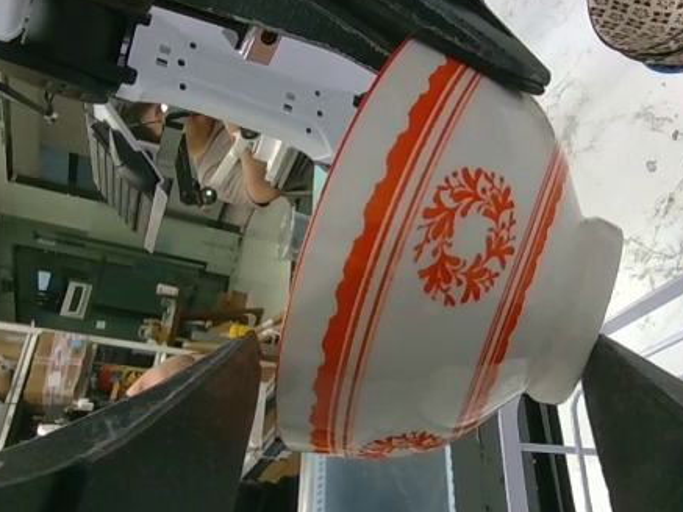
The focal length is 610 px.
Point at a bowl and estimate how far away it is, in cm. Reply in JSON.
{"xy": [446, 250], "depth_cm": 11.5}
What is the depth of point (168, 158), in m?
0.897
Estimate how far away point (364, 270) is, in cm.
11.2
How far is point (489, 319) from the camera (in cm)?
12.1
